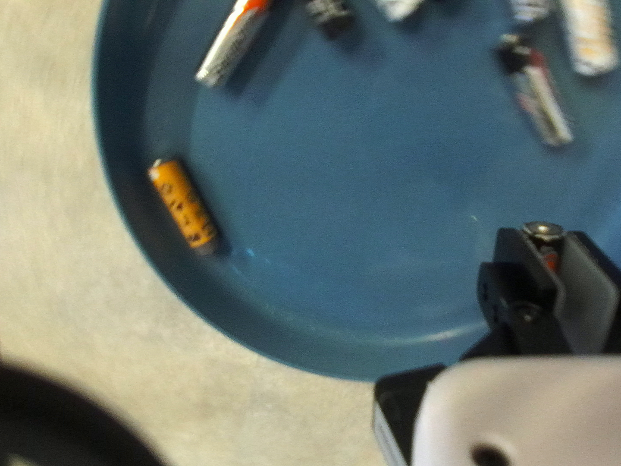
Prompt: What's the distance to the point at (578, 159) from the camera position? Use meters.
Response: 0.201 meters

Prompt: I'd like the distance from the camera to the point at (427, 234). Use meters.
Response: 0.227 meters

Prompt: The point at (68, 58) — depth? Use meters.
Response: 0.208 meters

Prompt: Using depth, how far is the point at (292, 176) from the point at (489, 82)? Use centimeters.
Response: 9.8 centimeters

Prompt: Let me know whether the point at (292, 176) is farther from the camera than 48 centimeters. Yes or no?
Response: No

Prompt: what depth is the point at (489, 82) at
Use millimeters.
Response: 190 millimeters

